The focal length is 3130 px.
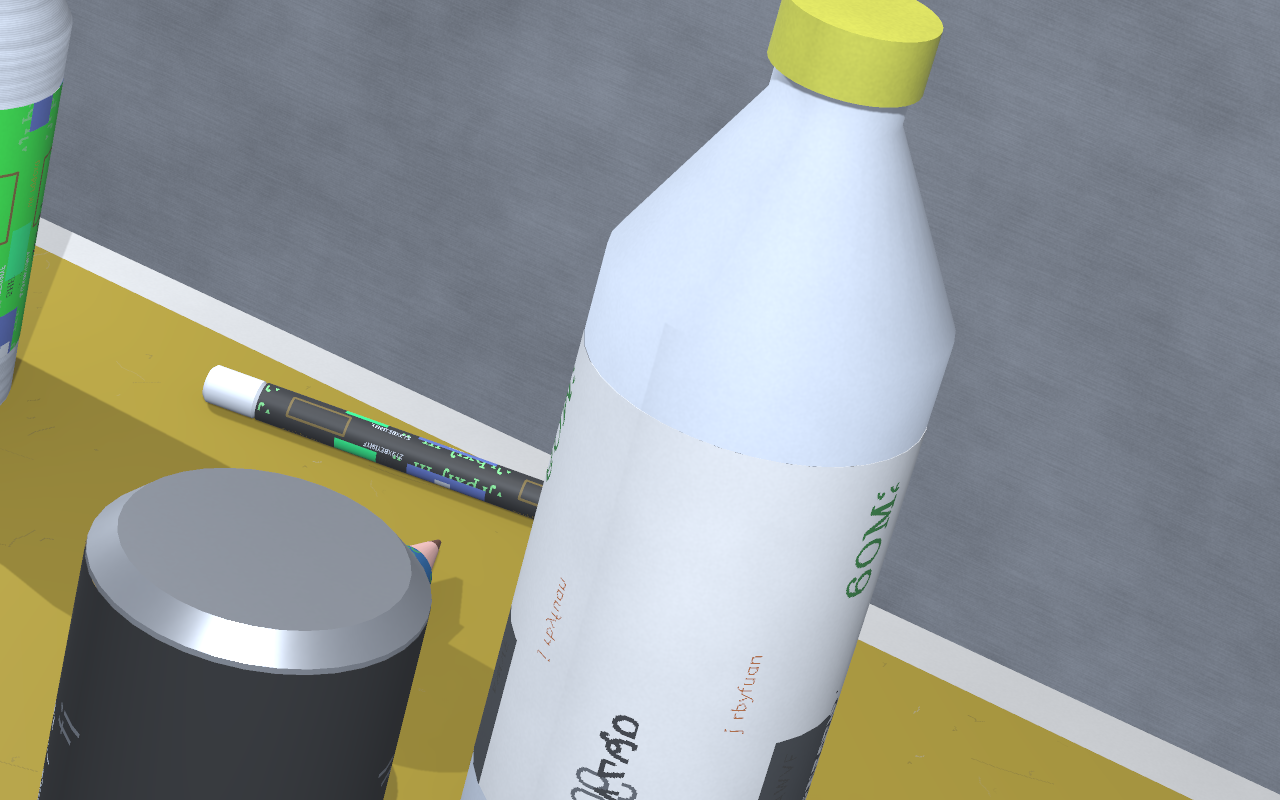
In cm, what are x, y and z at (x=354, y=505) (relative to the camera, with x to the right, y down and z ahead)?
(-4.5, 1.7, 49.1)

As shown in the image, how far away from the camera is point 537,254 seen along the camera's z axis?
1.185m

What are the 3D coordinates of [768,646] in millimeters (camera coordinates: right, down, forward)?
(25, 47, 600)

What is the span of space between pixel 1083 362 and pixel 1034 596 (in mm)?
94

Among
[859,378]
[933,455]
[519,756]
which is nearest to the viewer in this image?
[859,378]

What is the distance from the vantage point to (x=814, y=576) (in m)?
0.596

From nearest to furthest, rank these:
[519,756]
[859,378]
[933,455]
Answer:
1. [859,378]
2. [519,756]
3. [933,455]

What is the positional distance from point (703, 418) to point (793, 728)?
75mm

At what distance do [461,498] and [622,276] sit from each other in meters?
0.196

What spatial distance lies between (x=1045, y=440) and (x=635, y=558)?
544mm

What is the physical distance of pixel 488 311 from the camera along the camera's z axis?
1203 mm

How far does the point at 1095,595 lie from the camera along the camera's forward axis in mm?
1129

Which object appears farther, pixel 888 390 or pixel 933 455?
pixel 933 455

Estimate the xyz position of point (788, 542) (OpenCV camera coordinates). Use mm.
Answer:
(28, 27, 588)

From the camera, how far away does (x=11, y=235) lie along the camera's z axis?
0.728 m

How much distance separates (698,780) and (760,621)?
38 mm

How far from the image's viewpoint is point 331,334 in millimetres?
1239

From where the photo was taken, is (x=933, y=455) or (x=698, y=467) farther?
(x=933, y=455)

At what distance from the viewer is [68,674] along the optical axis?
47.5 centimetres

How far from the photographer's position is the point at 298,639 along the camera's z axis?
1.497ft

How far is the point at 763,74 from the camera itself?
1119mm

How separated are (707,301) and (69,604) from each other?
0.629 feet
